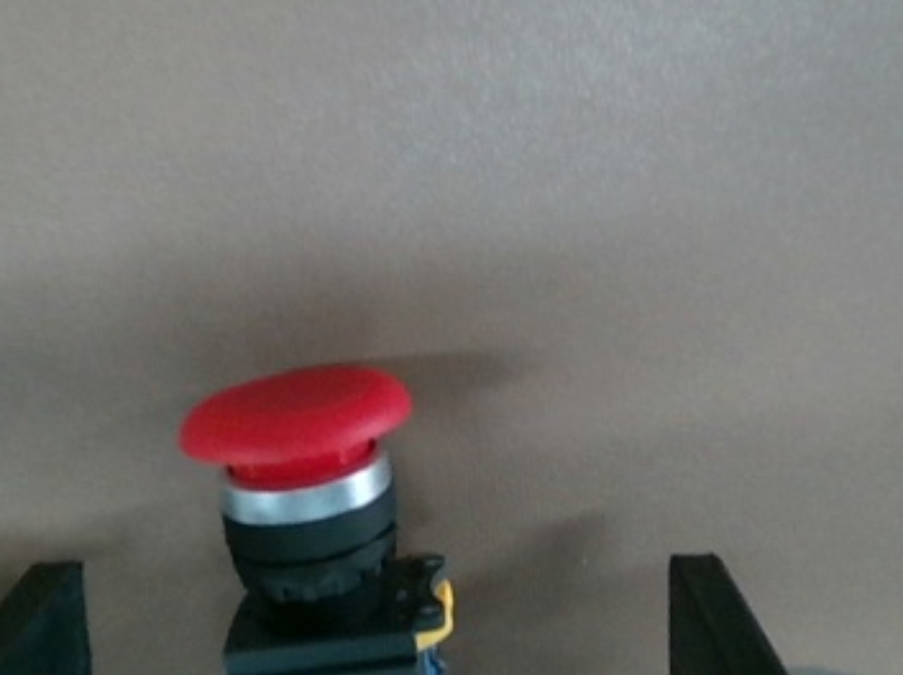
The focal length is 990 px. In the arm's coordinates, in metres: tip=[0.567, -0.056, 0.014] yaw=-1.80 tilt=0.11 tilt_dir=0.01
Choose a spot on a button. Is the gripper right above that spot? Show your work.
Button: pixel (308, 586)
Going straight down, the gripper lands at: (380, 566)
Error right in the image ~ -0.012 m
Error up in the image ~ -0.003 m
Image right, in the arm's axes = (cos(yaw), sin(yaw)) = (cos(-1.80), sin(-1.80)) = (-0.227, -0.974)
Image up, in the arm's axes = (-sin(yaw), cos(yaw)) = (0.974, -0.227)
Move = error right * image right + error up * image up = -0.012 * (-0.227, -0.974) + (-0.003) * (0.974, -0.227) = (0.000, 0.012) m
New position = tip + move = (0.567, -0.056) + (0.000, 0.012) = (0.567, -0.044) m
Distance to move = sqrt(0.000**2 + 0.012**2) = 0.012 m
Lined up (within 0.02 m)? 0.012 < 0.02, so yes
